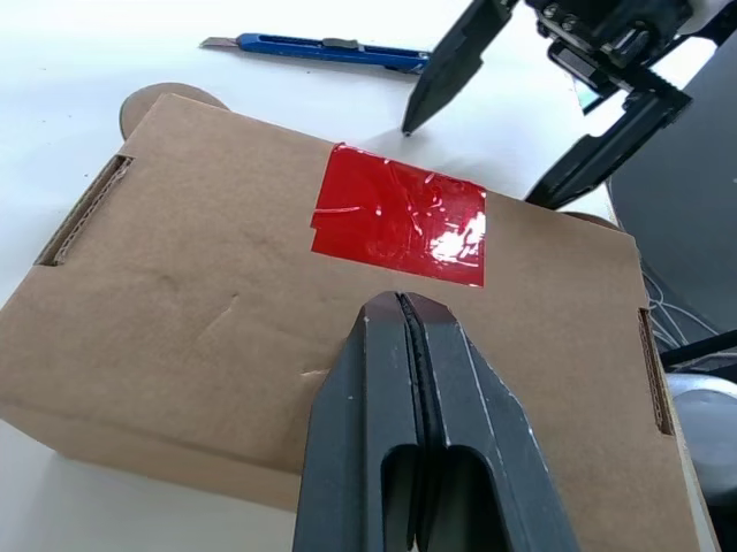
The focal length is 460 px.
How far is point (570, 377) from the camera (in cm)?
11.1
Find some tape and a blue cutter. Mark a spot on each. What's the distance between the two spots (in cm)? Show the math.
Tape: at (400, 215), depth ≈ 13.0 cm
Blue cutter: at (321, 48), depth ≈ 25.4 cm
Gap across the image ≈ 11.7 cm
Depth gap = 25.4 - 13.0 = 12.4 cm
Straight-line distance = sqrt(gap across the image^2 + depth gap^2) = sqrt(11.7^2 + 12.4^2) = 17.0 cm
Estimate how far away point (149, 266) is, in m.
0.102
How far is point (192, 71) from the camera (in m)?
0.229
